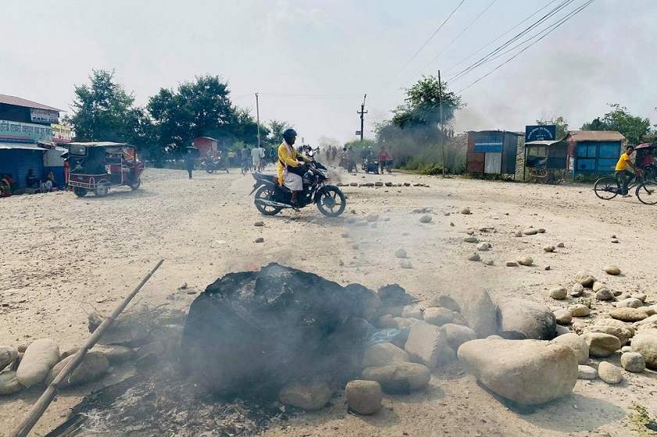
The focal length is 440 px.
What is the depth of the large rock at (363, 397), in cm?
273.6
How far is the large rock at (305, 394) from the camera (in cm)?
282.0
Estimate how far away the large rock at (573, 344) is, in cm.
336.1
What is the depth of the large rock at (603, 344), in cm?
343.8
